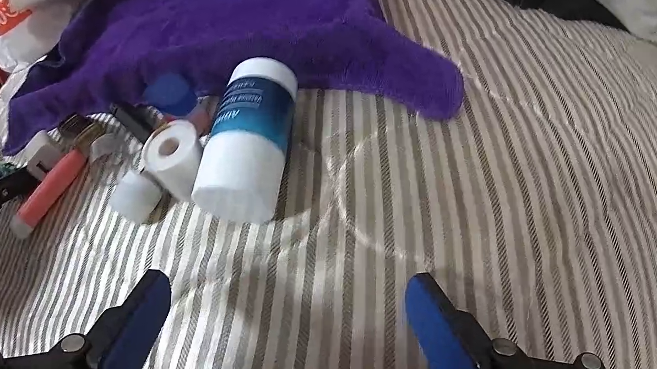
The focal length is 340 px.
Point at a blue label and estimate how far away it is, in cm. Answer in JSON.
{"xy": [257, 104], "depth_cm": 14.4}
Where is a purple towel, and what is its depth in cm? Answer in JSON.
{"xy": [294, 0], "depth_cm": 24.6}
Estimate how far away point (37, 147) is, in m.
0.197
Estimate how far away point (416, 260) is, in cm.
12.2
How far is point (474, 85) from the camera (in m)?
0.162
